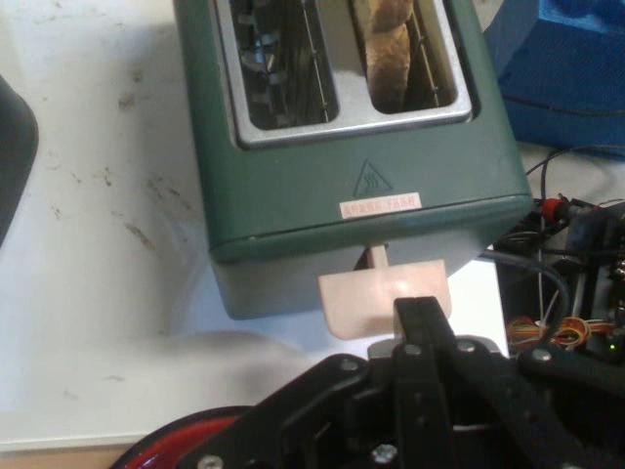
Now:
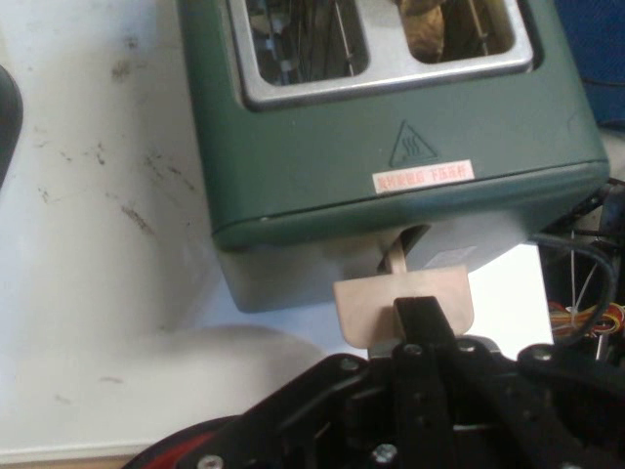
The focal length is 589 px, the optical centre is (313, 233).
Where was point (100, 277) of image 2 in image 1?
[105, 287]
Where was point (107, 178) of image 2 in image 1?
[113, 198]
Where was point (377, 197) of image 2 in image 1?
[343, 222]
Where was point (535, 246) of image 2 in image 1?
[493, 264]
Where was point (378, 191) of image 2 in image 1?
[344, 216]
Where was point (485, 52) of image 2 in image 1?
[436, 102]
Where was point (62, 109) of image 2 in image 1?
[74, 136]
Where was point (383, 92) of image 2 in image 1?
[350, 136]
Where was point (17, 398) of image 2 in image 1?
[29, 393]
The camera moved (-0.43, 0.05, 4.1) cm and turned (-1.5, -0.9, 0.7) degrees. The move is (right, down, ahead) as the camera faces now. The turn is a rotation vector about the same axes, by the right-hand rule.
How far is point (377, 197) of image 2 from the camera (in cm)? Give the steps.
In image 1: (343, 222)
Lens distortion: small
Corrected for the turn = (343, 222) rotated by (1.5, 0.9, -0.7) degrees = (352, 206)
Parallax in x = 352 - 377 = -25 px
Pixels from centre = 352 - 313 = 39 px
Depth = (focal length * move right - pixels from centre * move ahead) / parallax = (589 * (-0.43) - 39 * 4.1) / (-25) = (-253.27 - 159.9) / (-25) = -413.17 / (-25) = 16.5 cm
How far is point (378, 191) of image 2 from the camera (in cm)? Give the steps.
In image 1: (344, 216)
Lens distortion: small
Corrected for the turn = (344, 216) rotated by (1.5, 0.9, -0.7) degrees = (353, 200)
Parallax in x = 353 - 378 = -25 px
Pixels from centre = 353 - 313 = 40 px
Depth = (focal length * move right - pixels from centre * move ahead) / parallax = (589 * (-0.43) - 40 * 4.1) / (-25) = (-253.27 - 164) / (-25) = -417.27 / (-25) = 16.7 cm
